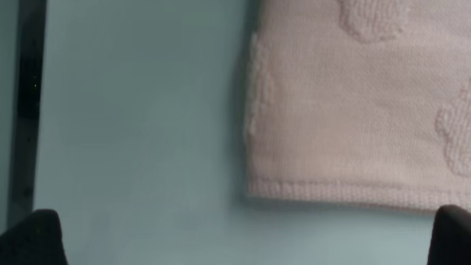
Question: Homework: given the wrist camera view, must the robot's hand move up or down to point directly at the pink towel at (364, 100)? Use a full sentence.
Answer: For the fingers to point right at the pink towel, the wrist-cam view says move up.

Question: Which way is the pink towel from the gripper, left or right? Use a full sentence.
Answer: To grasp the pink towel, the jaws have to slide right.

